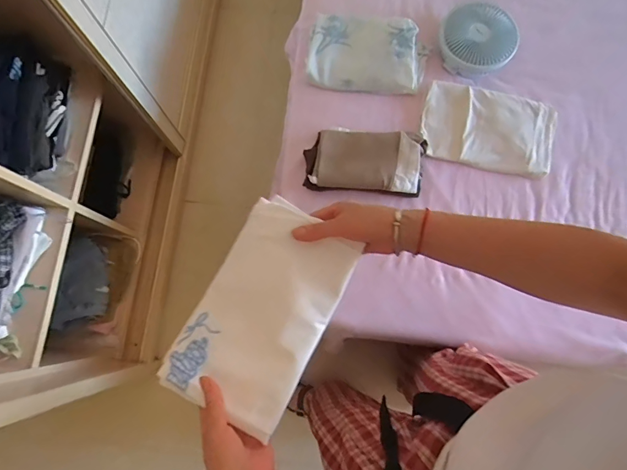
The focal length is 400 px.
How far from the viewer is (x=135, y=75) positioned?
96.8cm

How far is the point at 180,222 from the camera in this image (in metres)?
1.359

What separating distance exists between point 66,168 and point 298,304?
75.1 cm

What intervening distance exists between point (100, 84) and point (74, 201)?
0.975 ft

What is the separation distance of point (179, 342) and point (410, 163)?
64.1 cm

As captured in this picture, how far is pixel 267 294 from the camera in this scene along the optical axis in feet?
1.528

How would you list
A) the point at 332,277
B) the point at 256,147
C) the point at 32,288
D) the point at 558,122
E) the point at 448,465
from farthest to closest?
the point at 256,147 → the point at 558,122 → the point at 32,288 → the point at 332,277 → the point at 448,465

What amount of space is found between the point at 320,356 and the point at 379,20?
92.3 cm

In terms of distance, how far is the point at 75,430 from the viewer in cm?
128.9

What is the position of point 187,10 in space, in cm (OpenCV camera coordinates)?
(-39.0, -69.8, 125.9)

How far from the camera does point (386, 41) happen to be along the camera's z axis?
95.7 cm

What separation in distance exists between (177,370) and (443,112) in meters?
0.816

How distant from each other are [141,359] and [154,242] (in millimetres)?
357

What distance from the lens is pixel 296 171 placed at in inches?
37.19

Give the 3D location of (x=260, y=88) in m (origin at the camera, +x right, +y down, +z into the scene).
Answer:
(-0.236, -0.658, 1.817)

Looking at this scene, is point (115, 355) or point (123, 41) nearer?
point (123, 41)

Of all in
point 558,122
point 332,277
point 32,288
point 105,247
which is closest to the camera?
point 332,277

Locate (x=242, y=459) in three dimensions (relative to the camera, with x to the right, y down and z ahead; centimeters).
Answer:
(-7.0, 22.3, 40.3)

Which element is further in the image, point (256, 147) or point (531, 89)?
point (256, 147)

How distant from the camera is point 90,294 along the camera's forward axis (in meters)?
1.102

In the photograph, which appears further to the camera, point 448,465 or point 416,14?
point 416,14

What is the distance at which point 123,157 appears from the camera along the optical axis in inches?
49.06

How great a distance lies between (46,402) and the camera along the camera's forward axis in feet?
2.447
